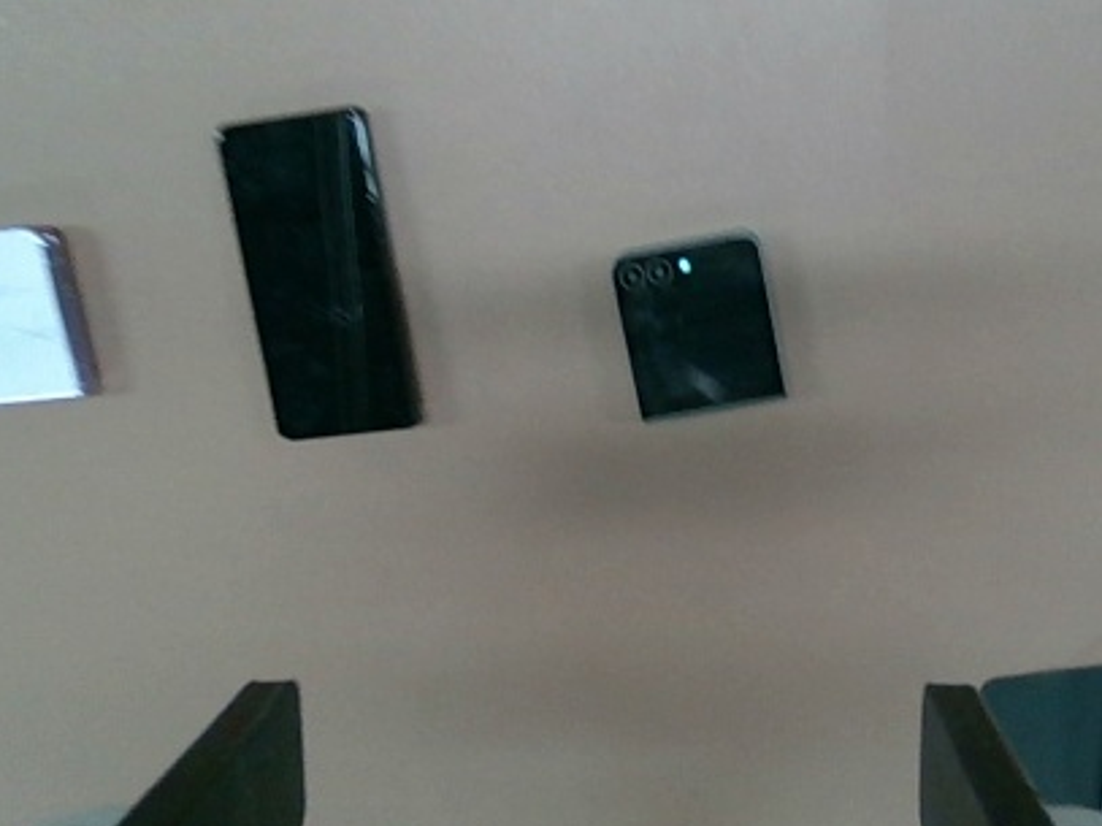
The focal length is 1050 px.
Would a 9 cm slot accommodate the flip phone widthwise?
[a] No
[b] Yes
b
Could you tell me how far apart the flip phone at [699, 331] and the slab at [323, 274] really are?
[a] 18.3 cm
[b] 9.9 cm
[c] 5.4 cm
a
